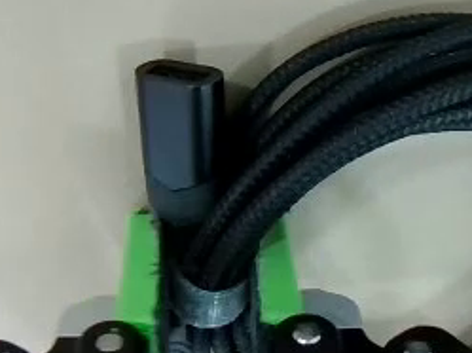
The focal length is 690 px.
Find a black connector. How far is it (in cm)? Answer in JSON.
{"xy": [182, 99], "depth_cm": 12.5}
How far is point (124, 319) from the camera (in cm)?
11.1
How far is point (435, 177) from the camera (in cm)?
15.2
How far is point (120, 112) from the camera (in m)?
0.144
